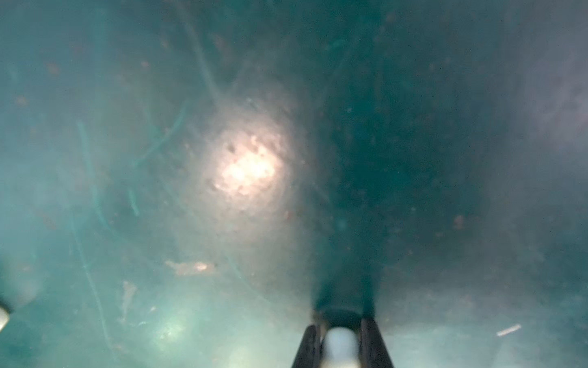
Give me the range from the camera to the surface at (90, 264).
Approx. 10.1 centimeters
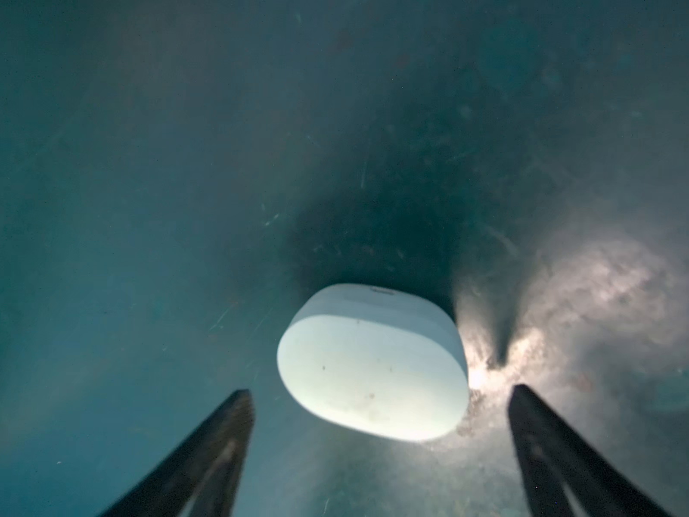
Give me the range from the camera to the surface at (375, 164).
Approx. 8.7 centimeters
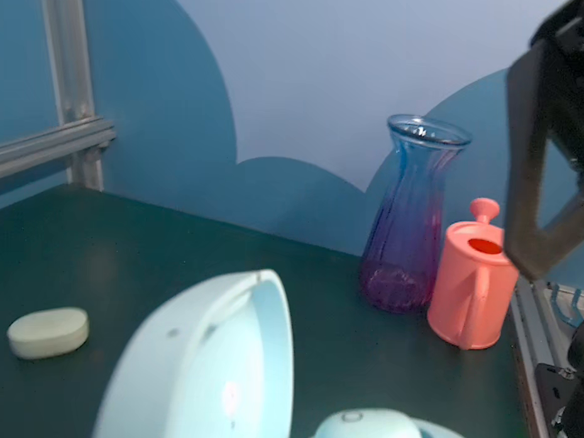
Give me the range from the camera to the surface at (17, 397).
Approx. 40.6 centimeters
